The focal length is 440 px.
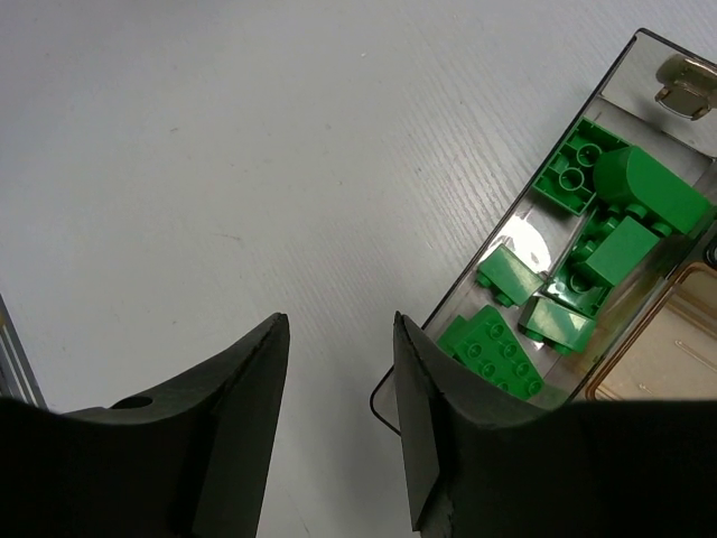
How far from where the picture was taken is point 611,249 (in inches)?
8.58

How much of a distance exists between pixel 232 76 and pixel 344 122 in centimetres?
9.5

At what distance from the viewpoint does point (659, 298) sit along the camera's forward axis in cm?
19.6

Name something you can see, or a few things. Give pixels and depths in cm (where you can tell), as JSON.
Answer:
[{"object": "clear tray", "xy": [661, 348]}, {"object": "small latch", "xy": [683, 83], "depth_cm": 21.7}]

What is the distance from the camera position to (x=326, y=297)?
29.7cm

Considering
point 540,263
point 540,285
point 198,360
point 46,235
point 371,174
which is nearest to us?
point 540,285

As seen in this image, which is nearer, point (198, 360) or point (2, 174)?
point (198, 360)

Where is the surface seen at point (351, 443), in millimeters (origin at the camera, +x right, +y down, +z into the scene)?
(-5, 111, 289)

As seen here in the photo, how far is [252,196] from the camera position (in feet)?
1.026

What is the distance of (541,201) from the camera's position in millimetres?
269

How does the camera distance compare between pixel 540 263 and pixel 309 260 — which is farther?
pixel 309 260

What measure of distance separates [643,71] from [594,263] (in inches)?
4.07

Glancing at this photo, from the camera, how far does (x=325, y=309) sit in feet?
0.975

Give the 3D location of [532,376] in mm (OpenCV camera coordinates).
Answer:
(99, 57, 248)

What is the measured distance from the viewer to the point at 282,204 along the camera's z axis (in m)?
0.307

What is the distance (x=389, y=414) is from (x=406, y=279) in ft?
0.288

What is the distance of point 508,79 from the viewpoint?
276 mm

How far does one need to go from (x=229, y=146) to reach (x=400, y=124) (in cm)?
12.5
